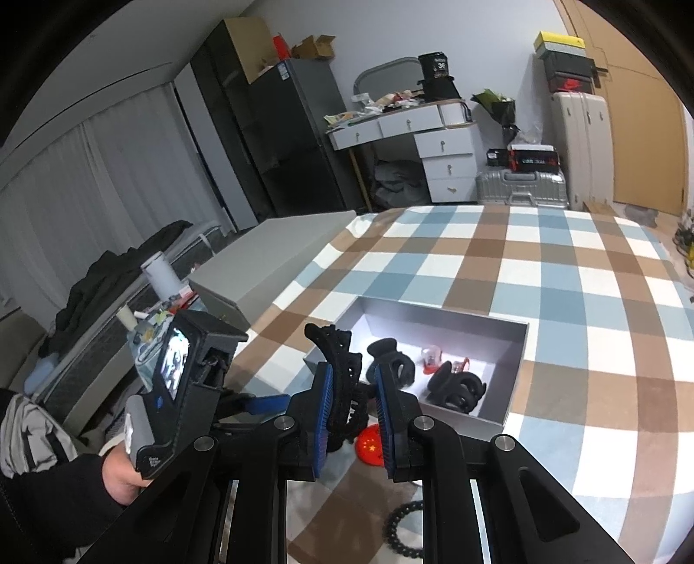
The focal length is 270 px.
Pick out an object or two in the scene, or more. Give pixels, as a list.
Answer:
- open grey box (513, 382)

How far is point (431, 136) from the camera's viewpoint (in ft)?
4.155

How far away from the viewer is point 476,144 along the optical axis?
123.3cm

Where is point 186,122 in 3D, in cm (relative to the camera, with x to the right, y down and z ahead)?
(-194.4, -206.8, 210.5)

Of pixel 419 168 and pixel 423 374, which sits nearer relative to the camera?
pixel 423 374

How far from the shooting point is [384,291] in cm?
39.6

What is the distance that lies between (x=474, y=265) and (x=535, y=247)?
116 millimetres

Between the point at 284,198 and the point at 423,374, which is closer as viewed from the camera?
the point at 423,374

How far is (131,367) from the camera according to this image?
3.912 ft

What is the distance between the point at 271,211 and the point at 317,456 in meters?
2.761

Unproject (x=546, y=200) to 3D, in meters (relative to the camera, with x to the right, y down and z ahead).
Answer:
(0.877, -0.464, 0.933)

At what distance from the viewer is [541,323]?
24.9 cm

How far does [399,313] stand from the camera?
27.1cm

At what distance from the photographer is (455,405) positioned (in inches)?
7.68

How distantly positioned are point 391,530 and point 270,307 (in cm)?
38.2

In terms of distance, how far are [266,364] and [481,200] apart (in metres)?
1.259

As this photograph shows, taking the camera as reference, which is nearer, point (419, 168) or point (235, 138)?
point (419, 168)

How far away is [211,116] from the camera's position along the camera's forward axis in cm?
196.7
